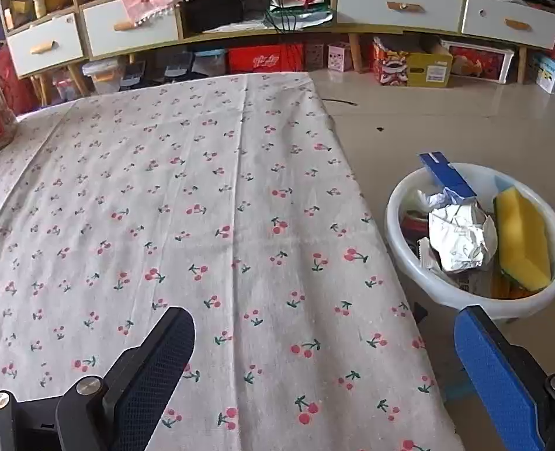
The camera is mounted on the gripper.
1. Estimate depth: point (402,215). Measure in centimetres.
roughly 31.7 centimetres
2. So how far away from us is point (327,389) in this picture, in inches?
roughly 7.8 inches
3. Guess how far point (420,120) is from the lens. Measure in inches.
roughly 39.5 inches
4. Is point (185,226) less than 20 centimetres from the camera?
no
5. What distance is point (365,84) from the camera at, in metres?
roughly 1.193 metres
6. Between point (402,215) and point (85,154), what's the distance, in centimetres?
roughly 38.0 centimetres
